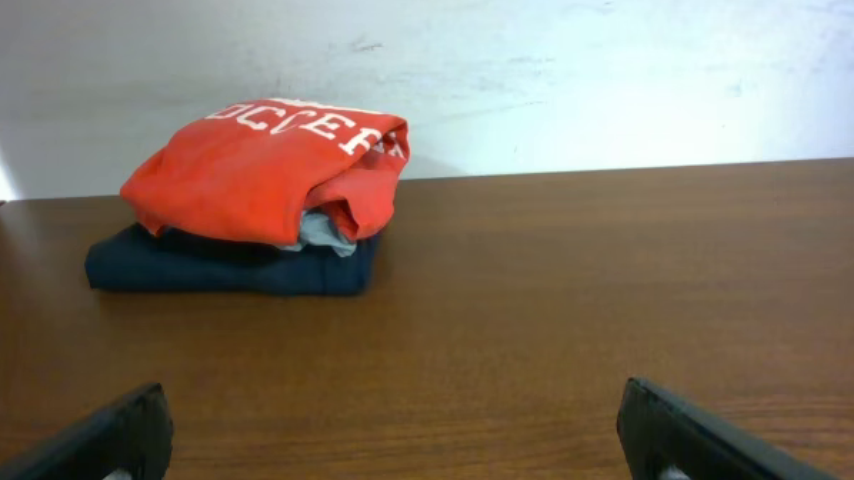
Q: How far ahead of the fingertips, along the approach axis, is the folded shirt at (262, 176)? Measure in millimeters. Number only.
A: 274
Q: Is my end effector aligned on the folded shirt at (262, 176) inside 50 mm? Return a boolean.
A: false
